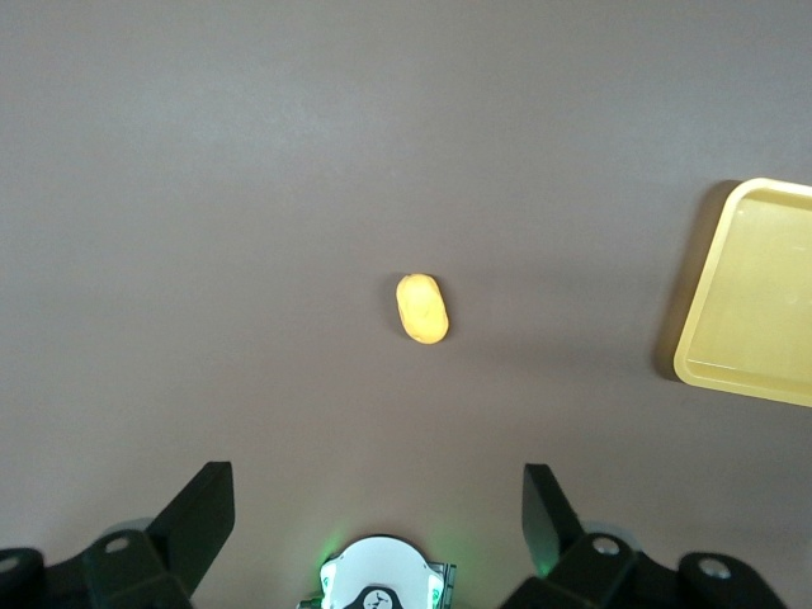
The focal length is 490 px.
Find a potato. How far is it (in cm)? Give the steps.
Location: (421, 308)
Edge pixels: (410, 274), (433, 342)
Size in pixels = √((433 - 410)² + (342 - 274)²) = 72 px
Physical size ≈ 8.7 cm
Depth = focal length × physical size / size in pixels = 490 × 8.7 / 72 = 59.2 cm
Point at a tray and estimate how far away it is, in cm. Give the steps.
Location: (749, 306)
Edge pixels: (740, 393), (778, 182)
Size in pixels = √((778 - 740)² + (393 - 182)²) = 214 px
Physical size ≈ 26.2 cm
Depth = focal length × physical size / size in pixels = 490 × 26.2 / 214 = 60.0 cm
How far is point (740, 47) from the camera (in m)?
0.546
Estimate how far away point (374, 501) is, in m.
0.710
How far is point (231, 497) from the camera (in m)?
0.152
